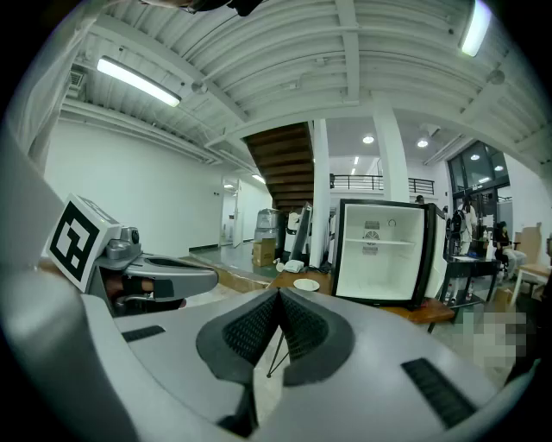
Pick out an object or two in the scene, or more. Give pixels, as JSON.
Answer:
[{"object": "plate", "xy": [306, 284]}]

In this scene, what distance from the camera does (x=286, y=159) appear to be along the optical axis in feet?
11.232

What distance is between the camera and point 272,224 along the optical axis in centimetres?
372.6

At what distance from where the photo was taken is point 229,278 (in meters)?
2.733
